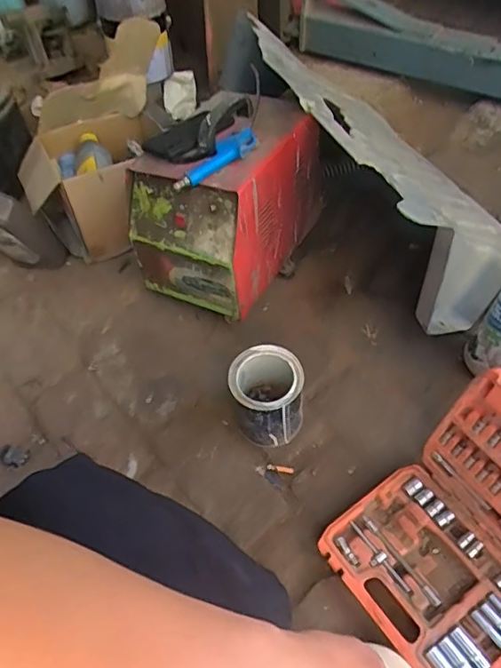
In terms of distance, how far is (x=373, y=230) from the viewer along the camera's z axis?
1.132 m

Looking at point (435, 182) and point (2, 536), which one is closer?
point (2, 536)

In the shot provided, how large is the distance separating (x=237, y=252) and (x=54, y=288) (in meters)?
0.432

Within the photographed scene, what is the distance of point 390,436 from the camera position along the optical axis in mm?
829

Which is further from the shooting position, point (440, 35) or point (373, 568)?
point (440, 35)

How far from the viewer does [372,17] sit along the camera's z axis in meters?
1.333

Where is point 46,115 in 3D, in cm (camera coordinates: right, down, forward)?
(-39.4, -42.1, 103.6)

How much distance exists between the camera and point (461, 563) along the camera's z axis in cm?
70.5

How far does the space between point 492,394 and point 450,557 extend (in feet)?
0.746

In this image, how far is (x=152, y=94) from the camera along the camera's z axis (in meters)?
1.246

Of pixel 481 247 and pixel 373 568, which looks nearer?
pixel 373 568

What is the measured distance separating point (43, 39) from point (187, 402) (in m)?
1.078

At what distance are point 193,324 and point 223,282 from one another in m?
0.155

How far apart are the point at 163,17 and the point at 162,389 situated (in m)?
0.833

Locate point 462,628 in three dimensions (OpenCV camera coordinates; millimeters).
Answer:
(260, 361, 657)

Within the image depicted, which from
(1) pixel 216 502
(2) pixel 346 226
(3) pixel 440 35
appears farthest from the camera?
(3) pixel 440 35

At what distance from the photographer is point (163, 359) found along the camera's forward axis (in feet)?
3.093

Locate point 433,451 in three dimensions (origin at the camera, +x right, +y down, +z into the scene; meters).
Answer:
(0.260, 0.167, 0.759)

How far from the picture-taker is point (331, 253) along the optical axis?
1.091 meters

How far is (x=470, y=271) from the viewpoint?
917mm

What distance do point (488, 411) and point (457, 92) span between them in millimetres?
1073

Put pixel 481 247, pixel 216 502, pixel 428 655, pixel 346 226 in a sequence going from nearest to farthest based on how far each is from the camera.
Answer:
1. pixel 428 655
2. pixel 216 502
3. pixel 481 247
4. pixel 346 226

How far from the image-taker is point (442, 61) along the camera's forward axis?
4.301 ft
